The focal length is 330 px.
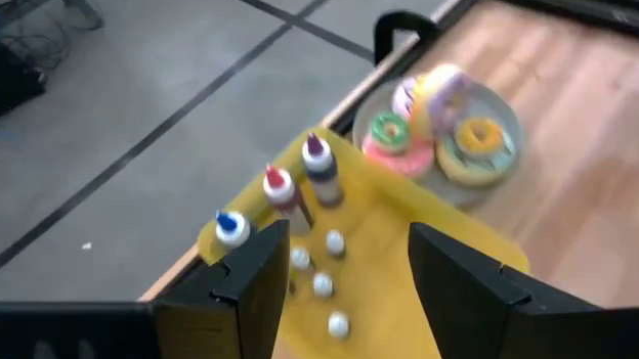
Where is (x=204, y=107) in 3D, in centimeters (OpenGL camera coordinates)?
(-61.1, 38.0, -176.7)

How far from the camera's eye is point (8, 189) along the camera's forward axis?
1.721 m

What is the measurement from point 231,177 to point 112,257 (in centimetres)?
59.5

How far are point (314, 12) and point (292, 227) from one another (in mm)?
1999

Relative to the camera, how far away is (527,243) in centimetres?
33.0

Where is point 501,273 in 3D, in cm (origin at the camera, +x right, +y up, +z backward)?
(3.9, -2.0, -7.0)

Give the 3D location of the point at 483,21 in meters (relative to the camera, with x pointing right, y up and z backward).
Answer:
(0.255, 0.244, -0.506)

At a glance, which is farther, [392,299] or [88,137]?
[88,137]

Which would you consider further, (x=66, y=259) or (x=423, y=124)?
(x=66, y=259)

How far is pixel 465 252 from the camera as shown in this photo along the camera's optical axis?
0.267ft

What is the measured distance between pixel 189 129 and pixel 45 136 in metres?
0.906

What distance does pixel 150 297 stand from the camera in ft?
1.220

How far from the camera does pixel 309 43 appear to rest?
6.199 feet

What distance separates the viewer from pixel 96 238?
145.9 centimetres

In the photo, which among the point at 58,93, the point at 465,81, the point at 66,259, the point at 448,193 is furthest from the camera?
the point at 58,93

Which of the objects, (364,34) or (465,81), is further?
(364,34)

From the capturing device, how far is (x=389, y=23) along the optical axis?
51.1 cm

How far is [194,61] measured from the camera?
198.8 centimetres

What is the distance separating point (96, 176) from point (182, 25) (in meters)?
1.173

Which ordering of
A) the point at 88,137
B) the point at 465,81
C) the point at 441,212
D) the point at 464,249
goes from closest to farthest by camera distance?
1. the point at 464,249
2. the point at 441,212
3. the point at 465,81
4. the point at 88,137

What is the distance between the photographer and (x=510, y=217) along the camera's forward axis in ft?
1.139

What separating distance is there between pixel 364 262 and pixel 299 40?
1.816m

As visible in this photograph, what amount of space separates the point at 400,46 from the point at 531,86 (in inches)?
7.50
